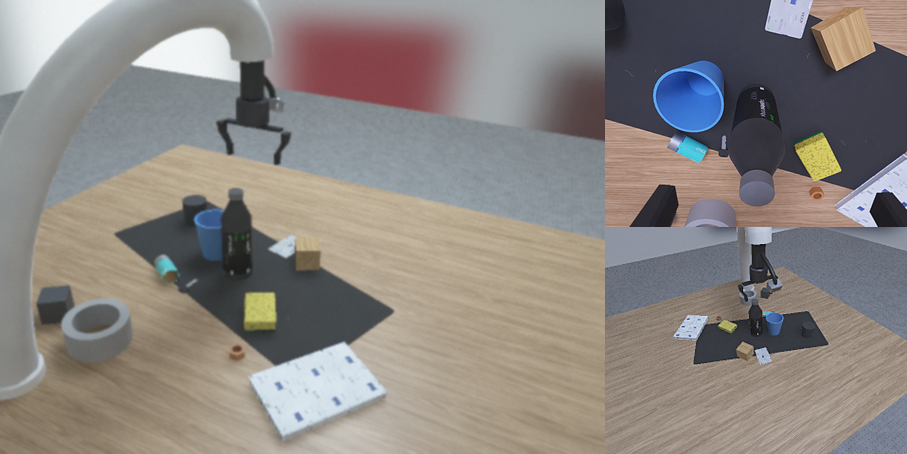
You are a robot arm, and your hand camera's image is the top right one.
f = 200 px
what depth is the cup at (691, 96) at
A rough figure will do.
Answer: 31 centimetres.
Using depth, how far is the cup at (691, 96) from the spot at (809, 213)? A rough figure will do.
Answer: 37 centimetres.
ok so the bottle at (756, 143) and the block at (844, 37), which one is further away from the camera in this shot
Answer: The block.
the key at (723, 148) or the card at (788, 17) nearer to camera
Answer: The card.
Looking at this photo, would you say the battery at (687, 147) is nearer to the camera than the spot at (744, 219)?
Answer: Yes.
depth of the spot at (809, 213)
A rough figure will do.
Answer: 47 centimetres.
